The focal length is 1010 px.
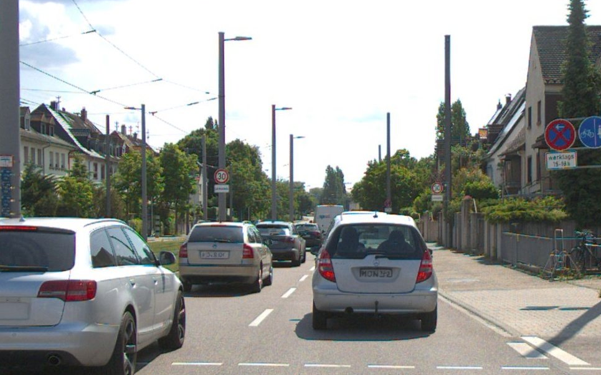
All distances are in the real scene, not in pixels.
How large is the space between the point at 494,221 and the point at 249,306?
1938 centimetres

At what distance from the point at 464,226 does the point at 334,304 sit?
3538 centimetres

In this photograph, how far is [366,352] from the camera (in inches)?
458

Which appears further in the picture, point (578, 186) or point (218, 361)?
point (578, 186)

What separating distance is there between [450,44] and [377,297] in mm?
42442

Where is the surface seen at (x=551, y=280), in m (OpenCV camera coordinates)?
(6.17, 2.17, 24.32)

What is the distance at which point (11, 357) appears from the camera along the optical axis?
7739mm

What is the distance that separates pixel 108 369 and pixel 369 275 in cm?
552

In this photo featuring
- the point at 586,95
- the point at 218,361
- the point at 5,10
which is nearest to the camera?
the point at 218,361

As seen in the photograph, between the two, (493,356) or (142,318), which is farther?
(493,356)

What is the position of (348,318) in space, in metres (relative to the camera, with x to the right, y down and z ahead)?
(0.64, 1.67, 13.39)

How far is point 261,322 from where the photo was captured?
14991 millimetres

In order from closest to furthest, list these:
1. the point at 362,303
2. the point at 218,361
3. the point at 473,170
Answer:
1. the point at 218,361
2. the point at 362,303
3. the point at 473,170

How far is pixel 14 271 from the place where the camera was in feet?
26.0

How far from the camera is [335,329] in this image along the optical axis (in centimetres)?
1414

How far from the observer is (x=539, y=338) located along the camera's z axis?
12.9 metres

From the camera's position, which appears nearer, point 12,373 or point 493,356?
point 12,373

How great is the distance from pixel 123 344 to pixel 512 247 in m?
25.5

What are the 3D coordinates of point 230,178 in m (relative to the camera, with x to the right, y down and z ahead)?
(-2.83, -0.35, 41.40)

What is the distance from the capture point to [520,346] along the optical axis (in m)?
12.2

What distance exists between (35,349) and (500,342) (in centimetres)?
667

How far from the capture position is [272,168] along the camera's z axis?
67.4 meters

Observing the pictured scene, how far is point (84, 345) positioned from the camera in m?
7.95
